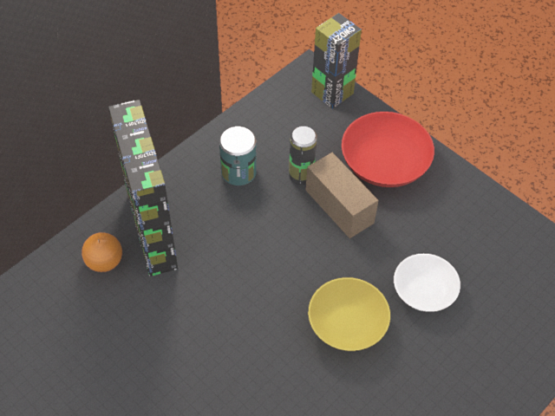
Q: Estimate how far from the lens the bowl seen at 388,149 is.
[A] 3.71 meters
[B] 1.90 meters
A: B
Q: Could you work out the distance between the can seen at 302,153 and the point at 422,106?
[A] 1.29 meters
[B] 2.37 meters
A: A
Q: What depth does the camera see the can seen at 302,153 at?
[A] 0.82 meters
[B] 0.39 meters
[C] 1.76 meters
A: C
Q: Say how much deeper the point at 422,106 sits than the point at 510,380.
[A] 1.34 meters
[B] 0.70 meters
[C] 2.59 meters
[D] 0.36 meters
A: A
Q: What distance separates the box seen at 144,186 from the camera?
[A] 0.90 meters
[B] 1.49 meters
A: B
